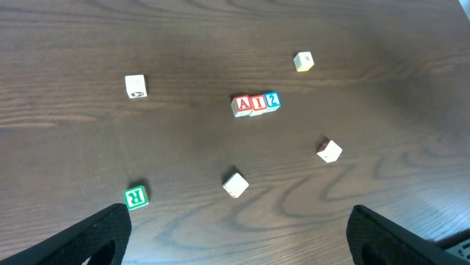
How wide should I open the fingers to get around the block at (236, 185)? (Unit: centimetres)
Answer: The physical width of the block at (236, 185) comes out to 3.3 cm.
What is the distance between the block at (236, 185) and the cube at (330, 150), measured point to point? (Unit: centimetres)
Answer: A straight line from the block at (236, 185) to the cube at (330, 150) would be 20.4 cm long.
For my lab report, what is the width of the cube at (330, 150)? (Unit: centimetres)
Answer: In reality, the cube at (330, 150) is 3.9 cm wide.
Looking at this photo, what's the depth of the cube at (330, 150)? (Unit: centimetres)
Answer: The camera's distance to the cube at (330, 150) comes out to 46.8 cm.
